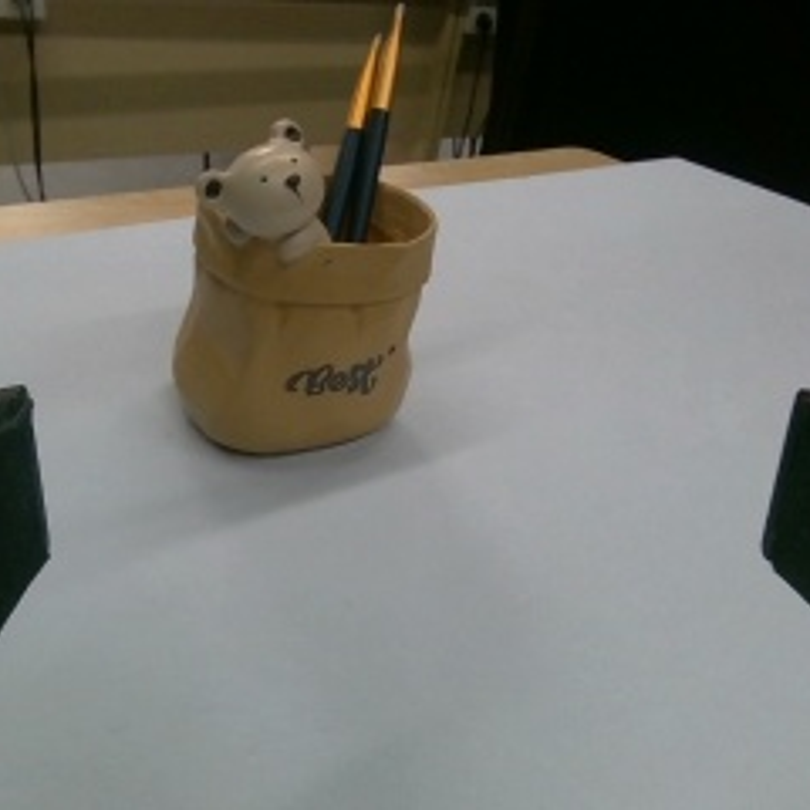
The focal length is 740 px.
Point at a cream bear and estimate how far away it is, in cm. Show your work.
Position in the image: (264, 194)
Edges: (243, 154), (309, 247)
Apparent span = √((309 − 243)² + (247 − 154)²) = 114 px
True span ≈ 3.1 cm
Depth = focal length × true span / apparent span = 740 × 3.1 / 114 = 20.1 cm
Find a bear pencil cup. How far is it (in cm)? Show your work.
Position in the image: (288, 349)
Edges: (196, 276), (416, 310)
Apparent span = √((416 − 196)² + (310 − 276)²) = 223 px
True span ≈ 7.1 cm
Depth = focal length × true span / apparent span = 740 × 7.1 / 223 = 23.6 cm
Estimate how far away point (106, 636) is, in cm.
18.6
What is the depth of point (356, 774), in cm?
16.4
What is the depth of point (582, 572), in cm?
22.3
